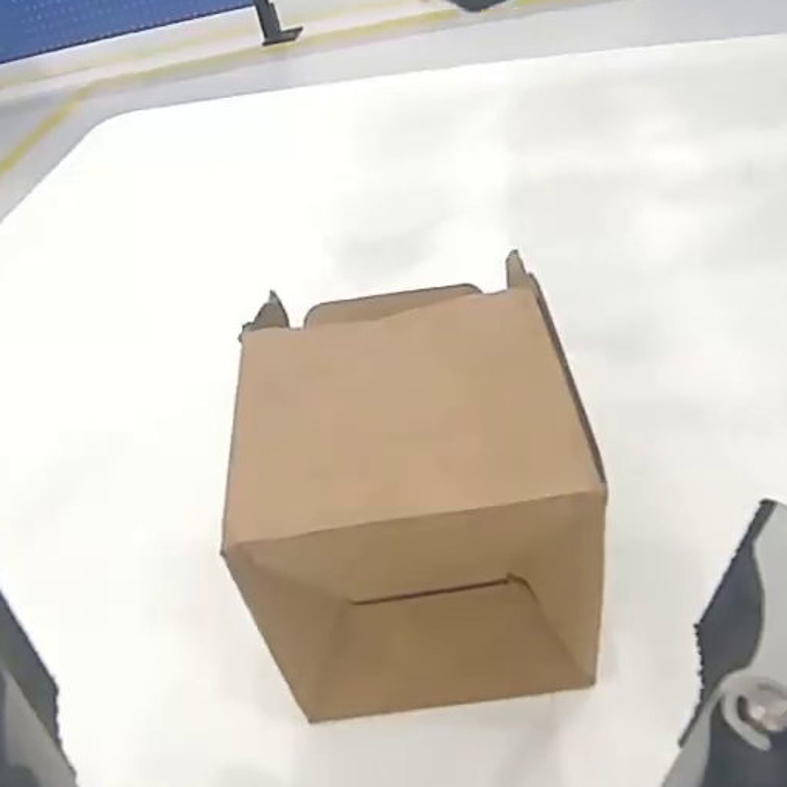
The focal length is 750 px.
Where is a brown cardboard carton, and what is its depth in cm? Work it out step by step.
Pixel: (416, 488)
Edge pixels: (223, 516), (600, 462)
Apparent span = √((600 − 223)² + (516 − 462)²) = 381 px
Real span ≈ 8.2 cm
Depth = focal length × real span / apparent span = 750 × 8.2 / 381 = 16.1 cm
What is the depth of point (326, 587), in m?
0.168
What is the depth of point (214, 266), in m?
0.413
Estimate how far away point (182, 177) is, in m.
0.508
